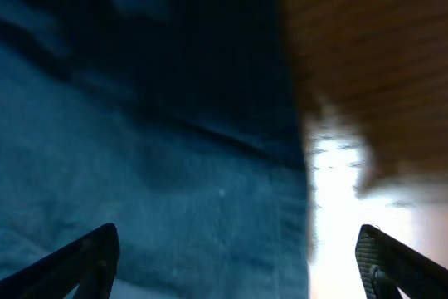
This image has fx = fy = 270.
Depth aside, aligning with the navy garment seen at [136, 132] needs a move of 0.05 m left and 0.03 m up.
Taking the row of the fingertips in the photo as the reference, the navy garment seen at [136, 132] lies above it.
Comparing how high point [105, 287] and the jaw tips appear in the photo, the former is lower.
